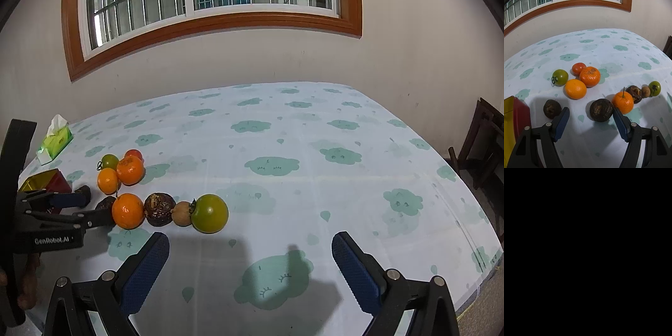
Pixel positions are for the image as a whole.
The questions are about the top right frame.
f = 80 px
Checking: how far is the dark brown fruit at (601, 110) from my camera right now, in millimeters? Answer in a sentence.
I'd estimate 111mm.
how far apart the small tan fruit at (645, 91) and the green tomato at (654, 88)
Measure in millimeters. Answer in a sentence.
I get 27mm.
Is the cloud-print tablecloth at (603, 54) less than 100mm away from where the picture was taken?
no
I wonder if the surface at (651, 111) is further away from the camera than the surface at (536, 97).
no
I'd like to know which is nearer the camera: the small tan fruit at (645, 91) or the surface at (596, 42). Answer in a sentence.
The small tan fruit at (645, 91) is nearer.
